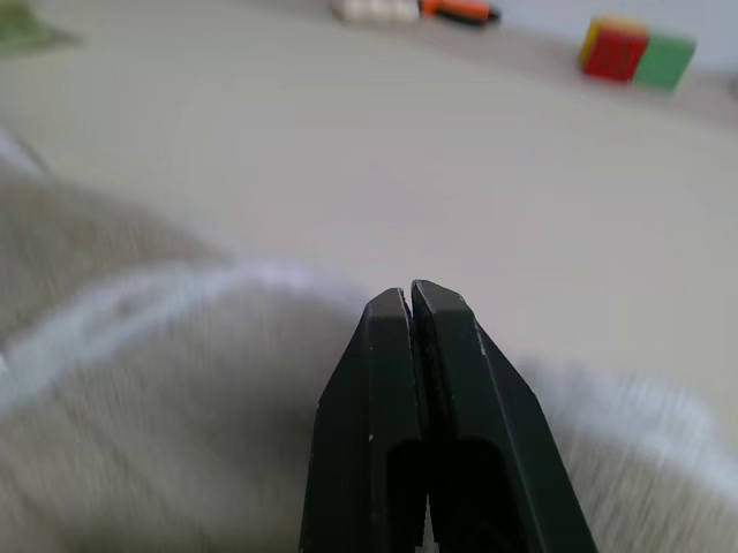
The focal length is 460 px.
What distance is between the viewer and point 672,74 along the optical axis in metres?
0.407

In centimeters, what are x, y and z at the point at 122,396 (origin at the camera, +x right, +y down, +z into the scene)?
(-4.5, 2.2, 8.5)

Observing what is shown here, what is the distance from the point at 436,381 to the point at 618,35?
1.475 ft

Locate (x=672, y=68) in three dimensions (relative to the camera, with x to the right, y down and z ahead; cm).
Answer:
(27.6, -18.8, 40.4)

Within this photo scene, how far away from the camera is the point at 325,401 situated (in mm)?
66

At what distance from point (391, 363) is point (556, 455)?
0.025 meters

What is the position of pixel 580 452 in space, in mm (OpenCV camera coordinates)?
(38, 30, 79)

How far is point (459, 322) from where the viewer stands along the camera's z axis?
0.074 metres

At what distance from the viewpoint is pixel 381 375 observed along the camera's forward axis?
66 millimetres

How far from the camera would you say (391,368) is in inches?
2.65

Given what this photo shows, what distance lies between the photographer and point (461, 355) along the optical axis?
0.222ft

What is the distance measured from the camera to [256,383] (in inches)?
3.50

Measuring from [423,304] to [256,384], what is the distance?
3.6cm

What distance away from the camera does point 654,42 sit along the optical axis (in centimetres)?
39.5

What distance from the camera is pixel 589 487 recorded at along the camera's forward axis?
7.3 centimetres

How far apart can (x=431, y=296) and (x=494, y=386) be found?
0.076ft
